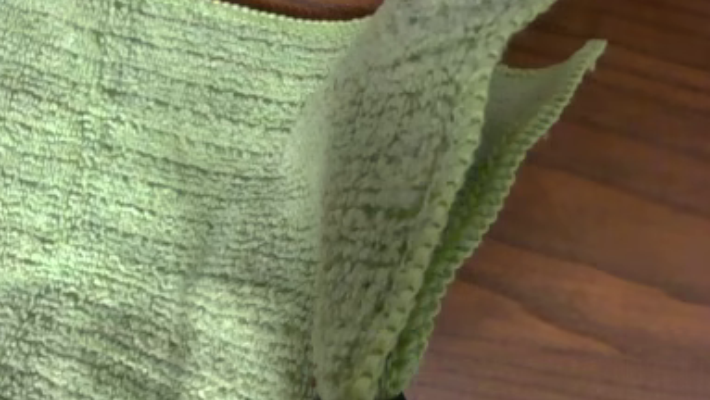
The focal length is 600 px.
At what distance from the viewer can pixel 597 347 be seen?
0.182 metres

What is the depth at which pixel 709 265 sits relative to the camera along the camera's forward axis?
0.594ft

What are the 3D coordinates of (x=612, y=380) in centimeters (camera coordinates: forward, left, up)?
(18.3, -7.9, -5.6)

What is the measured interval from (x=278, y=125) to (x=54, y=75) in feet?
0.206

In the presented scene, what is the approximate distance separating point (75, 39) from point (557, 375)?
6.71 inches

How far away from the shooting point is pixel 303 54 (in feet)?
0.553

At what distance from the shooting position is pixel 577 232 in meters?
0.178

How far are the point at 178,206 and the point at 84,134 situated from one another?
32 millimetres

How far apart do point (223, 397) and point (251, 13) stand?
10.9 cm

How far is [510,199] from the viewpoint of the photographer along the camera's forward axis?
176 mm

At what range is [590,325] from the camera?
18.1cm

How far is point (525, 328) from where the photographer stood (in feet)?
0.593

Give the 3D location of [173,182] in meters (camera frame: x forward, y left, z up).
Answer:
(0.170, 0.051, 0.005)

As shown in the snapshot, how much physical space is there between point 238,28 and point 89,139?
0.169 ft

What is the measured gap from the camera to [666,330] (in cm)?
18.3

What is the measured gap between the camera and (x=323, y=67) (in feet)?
0.553

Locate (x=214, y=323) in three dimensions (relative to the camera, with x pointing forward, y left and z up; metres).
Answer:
(0.170, 0.040, -0.035)

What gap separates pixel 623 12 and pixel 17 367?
0.201 meters
